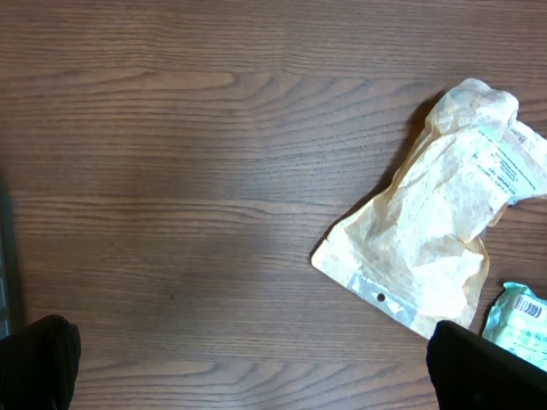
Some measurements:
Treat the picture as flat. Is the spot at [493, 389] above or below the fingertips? below
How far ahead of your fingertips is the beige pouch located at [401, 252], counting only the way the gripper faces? 8.2 inches
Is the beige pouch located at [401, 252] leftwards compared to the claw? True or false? false
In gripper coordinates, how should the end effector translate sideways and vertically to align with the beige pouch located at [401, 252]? 5.4 inches to the right / 4.4 inches down
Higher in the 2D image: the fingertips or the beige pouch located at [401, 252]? the beige pouch located at [401, 252]
